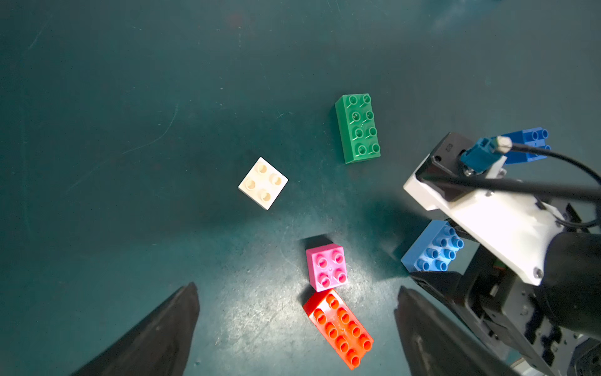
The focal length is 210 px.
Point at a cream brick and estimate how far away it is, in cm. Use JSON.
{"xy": [264, 183], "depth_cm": 18.4}
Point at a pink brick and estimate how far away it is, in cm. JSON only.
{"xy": [326, 267], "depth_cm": 18.9}
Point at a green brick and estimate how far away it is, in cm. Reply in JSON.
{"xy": [358, 128], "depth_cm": 20.7}
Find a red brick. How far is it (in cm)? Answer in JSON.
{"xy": [338, 328], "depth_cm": 18.8}
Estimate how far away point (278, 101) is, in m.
0.211
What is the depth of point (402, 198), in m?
0.237
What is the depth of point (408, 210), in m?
0.238
